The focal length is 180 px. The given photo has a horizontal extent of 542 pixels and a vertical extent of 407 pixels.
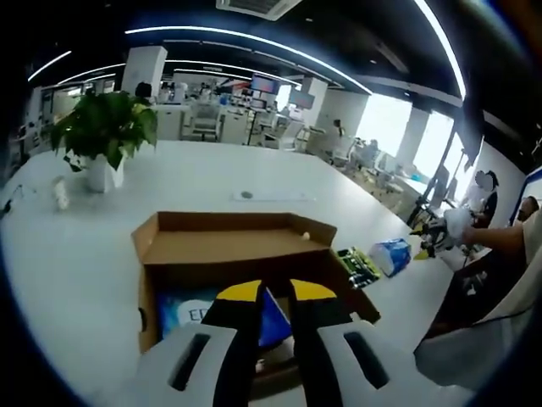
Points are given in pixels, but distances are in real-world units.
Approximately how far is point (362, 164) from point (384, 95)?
2.661m

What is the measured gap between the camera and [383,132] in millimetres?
4269

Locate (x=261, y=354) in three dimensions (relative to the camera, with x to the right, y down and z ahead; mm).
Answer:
(-23, 213, 183)

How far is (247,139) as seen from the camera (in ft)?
11.467

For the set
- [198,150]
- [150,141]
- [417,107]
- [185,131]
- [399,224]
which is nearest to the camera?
[150,141]

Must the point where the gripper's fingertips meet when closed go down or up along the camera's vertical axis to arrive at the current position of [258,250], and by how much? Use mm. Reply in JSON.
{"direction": "down", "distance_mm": 24}

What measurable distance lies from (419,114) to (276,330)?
18.213 feet

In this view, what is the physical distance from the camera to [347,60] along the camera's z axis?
3.172 metres

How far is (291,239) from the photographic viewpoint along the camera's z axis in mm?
342

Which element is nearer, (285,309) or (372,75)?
(285,309)

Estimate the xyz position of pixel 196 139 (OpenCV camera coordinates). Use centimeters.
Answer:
(-143.6, -111.3, 281.9)

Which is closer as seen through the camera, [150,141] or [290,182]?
[150,141]

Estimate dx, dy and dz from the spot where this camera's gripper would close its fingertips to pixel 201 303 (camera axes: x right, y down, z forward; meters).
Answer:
(-0.103, 0.092, 0.080)

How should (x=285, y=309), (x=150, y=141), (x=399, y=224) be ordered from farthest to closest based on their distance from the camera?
(x=399, y=224)
(x=150, y=141)
(x=285, y=309)

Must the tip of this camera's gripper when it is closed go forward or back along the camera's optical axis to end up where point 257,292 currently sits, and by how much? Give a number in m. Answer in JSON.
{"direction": "back", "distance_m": 0.030}

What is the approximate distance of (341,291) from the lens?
0.829ft

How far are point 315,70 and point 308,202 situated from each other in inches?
227.70

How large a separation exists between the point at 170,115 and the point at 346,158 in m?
3.513

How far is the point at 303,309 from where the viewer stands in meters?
0.071

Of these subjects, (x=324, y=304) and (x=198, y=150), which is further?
(x=198, y=150)

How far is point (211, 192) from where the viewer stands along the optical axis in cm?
50.9

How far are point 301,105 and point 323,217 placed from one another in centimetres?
365.3

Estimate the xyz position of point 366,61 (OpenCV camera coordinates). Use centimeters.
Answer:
(208.1, -329.6, 282.7)

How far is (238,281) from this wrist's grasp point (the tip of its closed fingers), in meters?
0.151

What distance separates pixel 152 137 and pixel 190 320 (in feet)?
1.646

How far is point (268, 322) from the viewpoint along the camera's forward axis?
0.696 feet

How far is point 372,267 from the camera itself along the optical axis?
39.3cm
